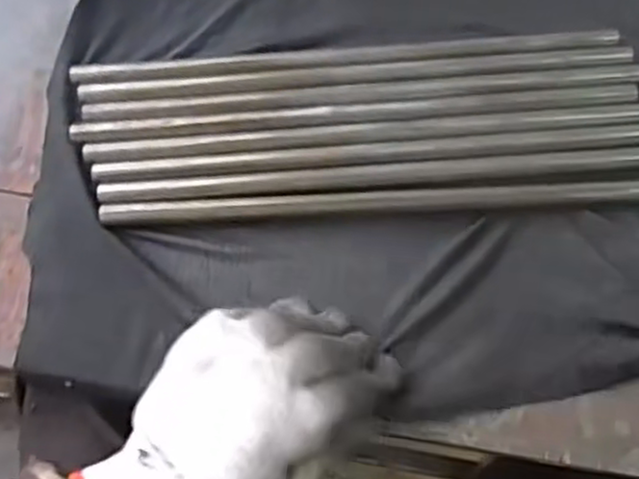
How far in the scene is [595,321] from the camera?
1.302 feet

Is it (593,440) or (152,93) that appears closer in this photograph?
(593,440)

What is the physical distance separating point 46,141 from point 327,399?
10.09 inches

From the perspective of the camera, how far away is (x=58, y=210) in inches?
17.42

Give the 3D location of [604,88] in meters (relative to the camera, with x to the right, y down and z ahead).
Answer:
(0.177, -0.094, 0.441)

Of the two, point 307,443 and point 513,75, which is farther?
point 513,75

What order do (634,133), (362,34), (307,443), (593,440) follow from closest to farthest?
(307,443)
(593,440)
(634,133)
(362,34)

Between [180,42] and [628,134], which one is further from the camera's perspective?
[180,42]

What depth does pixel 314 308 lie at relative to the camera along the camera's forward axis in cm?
41.3

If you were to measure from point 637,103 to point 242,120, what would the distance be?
0.800 ft

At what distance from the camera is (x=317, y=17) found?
0.485 meters

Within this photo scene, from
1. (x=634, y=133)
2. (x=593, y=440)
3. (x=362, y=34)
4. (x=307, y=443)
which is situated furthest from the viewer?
(x=362, y=34)

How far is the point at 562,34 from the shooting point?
1.523 feet

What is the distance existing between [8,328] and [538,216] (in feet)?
1.033

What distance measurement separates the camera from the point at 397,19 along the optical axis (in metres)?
0.483

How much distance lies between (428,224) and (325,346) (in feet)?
0.375

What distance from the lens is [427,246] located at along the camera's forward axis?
425 millimetres

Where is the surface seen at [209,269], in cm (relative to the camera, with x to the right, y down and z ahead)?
(-6.5, 1.8, 42.8)

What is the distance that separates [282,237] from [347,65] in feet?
0.401

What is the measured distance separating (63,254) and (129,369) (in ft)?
0.267

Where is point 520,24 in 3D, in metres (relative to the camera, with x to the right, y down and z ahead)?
(0.133, -0.143, 0.475)

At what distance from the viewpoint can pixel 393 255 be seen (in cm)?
42.4

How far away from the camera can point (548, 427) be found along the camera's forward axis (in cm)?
38.4
